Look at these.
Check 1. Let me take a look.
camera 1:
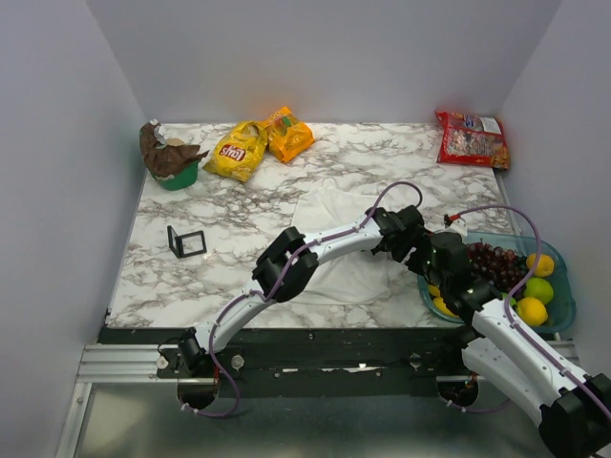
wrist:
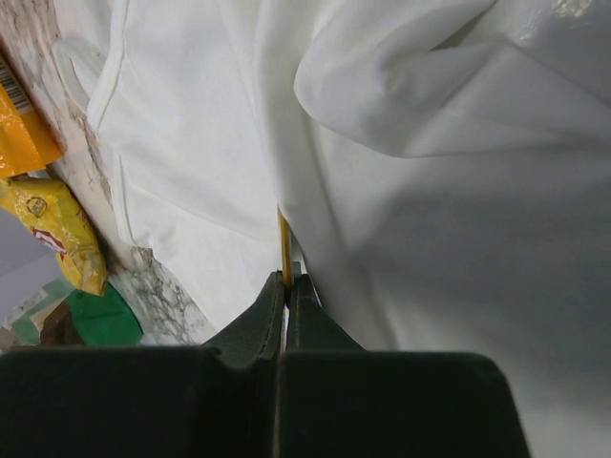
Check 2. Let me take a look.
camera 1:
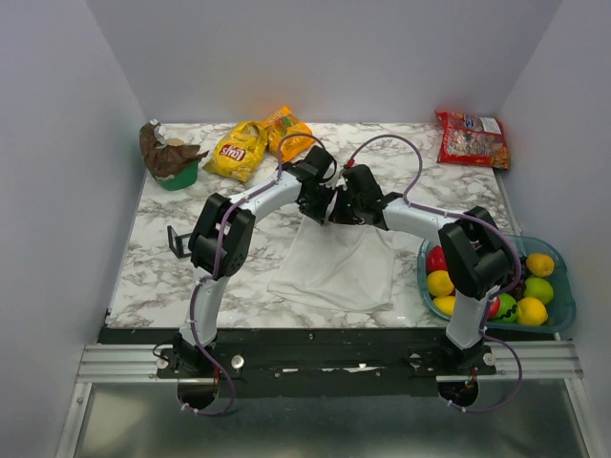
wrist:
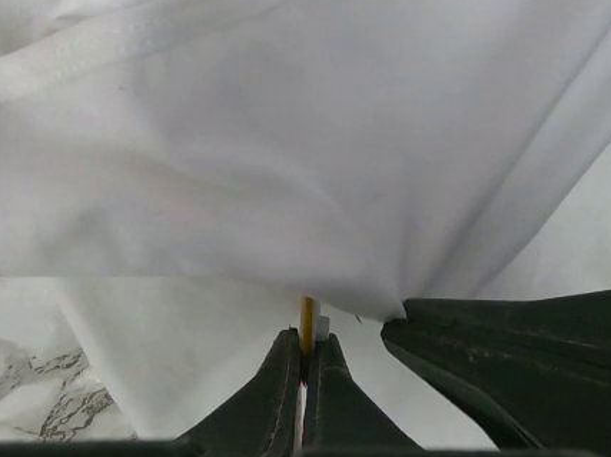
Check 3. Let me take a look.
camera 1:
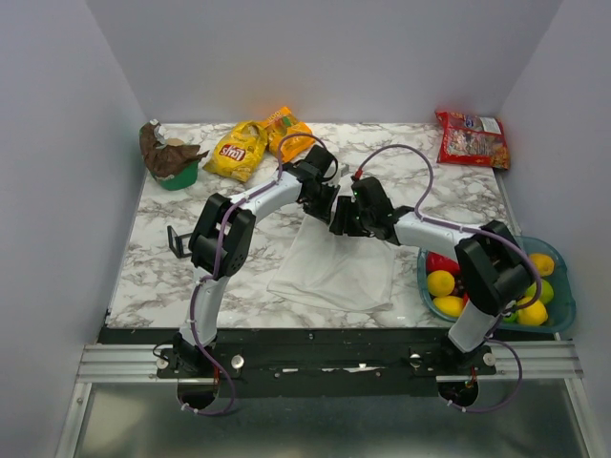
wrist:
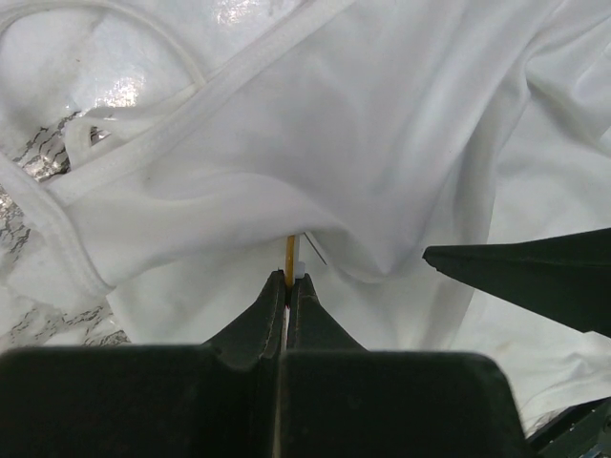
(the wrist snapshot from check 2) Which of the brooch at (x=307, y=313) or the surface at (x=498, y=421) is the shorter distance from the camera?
the surface at (x=498, y=421)
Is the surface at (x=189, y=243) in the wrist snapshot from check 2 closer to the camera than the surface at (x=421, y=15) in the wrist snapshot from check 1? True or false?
false
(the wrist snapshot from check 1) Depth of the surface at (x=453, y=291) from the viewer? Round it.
roughly 12 centimeters
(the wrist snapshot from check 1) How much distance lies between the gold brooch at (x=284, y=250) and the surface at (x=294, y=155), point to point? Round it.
roughly 3 centimeters
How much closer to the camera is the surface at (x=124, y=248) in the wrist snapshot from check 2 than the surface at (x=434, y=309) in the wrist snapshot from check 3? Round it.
8 centimeters
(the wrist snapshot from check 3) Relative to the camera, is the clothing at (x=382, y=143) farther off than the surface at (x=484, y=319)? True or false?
false
